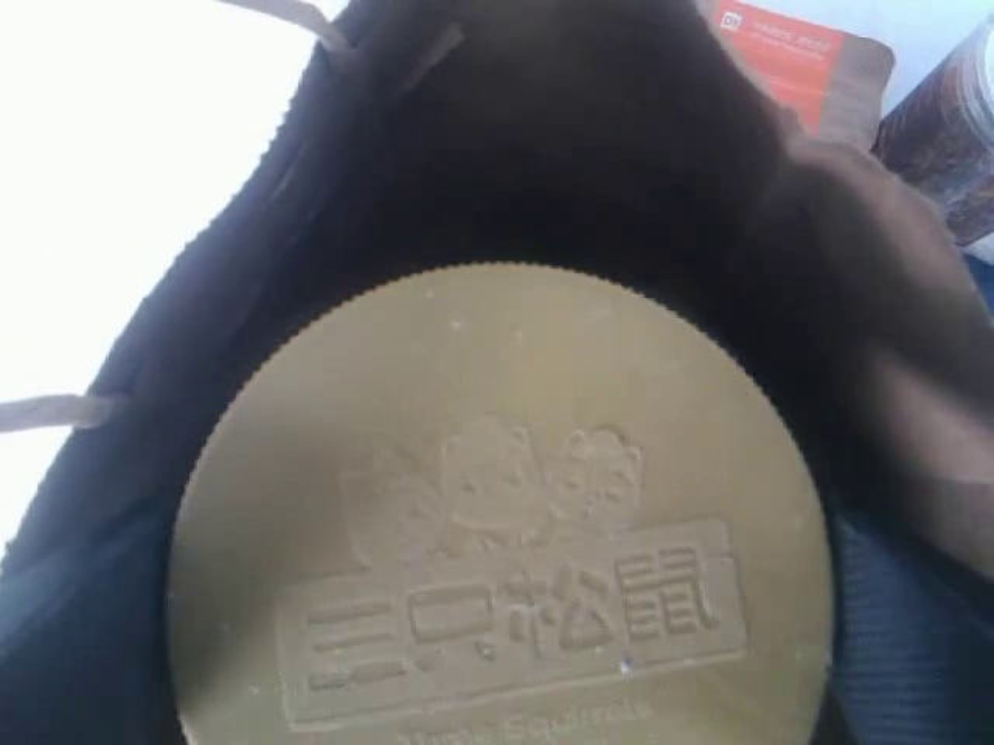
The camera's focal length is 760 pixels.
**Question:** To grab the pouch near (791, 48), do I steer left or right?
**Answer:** right

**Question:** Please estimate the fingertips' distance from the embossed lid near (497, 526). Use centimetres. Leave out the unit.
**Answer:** 1.8

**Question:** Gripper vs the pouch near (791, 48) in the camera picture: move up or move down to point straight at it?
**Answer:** up

